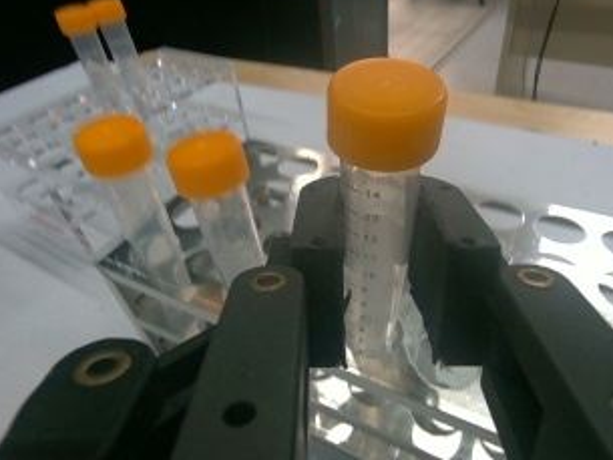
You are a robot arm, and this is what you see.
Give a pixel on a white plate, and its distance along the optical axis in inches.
no white plate in view
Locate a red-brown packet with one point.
can't see any red-brown packet
